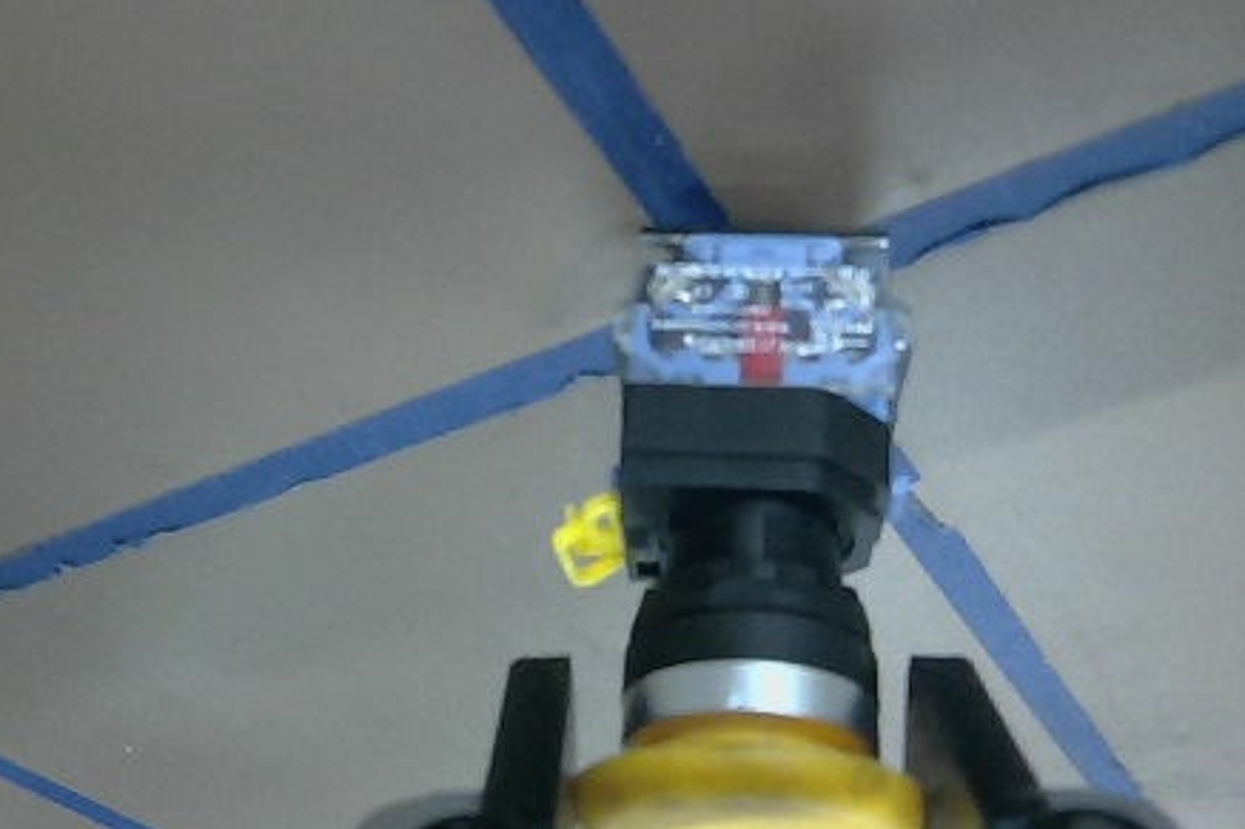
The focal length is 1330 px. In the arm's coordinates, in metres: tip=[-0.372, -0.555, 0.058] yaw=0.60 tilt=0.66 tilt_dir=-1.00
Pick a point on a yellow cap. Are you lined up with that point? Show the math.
Yellow cap: at (716, 799)
Going straight down, the gripper lands at: (742, 721)
Gap right in the picture ≈ -0.004 m
Gap up in the picture ≈ 0.023 m, after correcting for the viewing angle (in raw pixels, the point is below the landing spot)
Picture right, in the arm's axes = (cos(yaw), sin(yaw)) = (cos(0.60), sin(0.60)) = (0.825, 0.565)
Picture up, in the arm's axes = (-sin(yaw), cos(yaw)) = (-0.565, 0.825)
Move = gap right · picture right + gap up · picture up = -0.004 · (0.825, 0.565) + 0.023 · (-0.565, 0.825) = (-0.016, 0.017) m
New position = tip + move = (-0.372, -0.555) + (-0.016, 0.017) = (-0.388, -0.538) m
Length of the move = √((-0.016)² + 0.017²) = 0.023 m
Lined up (within 0.02 m)? 0.023 ≥ 0.02, so no
